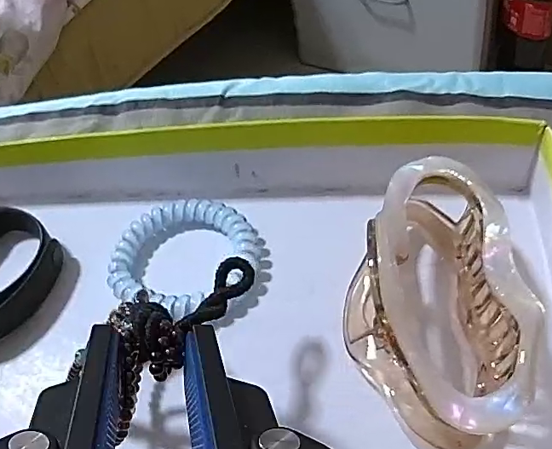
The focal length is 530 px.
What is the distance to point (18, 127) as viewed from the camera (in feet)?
0.843

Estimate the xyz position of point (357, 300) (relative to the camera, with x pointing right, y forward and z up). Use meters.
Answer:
(0.026, 0.163, -0.024)

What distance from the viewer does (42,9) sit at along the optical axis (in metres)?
0.536

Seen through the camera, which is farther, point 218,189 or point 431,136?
point 218,189

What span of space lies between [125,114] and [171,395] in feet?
0.485

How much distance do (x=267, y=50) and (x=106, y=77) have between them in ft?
1.704

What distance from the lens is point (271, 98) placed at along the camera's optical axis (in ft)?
0.801

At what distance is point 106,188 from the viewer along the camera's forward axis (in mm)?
211

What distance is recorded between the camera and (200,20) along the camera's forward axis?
811mm

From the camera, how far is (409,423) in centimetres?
13.3

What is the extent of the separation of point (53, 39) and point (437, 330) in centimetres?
57.9

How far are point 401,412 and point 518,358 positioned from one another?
3.9 centimetres

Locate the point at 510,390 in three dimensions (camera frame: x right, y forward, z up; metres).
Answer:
(0.058, 0.113, -0.039)

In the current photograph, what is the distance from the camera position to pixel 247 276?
0.557 ft

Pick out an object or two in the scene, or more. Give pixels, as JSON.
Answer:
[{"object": "bracelet", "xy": [147, 329]}]

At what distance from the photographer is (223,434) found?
0.261 ft

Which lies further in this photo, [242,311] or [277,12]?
[277,12]
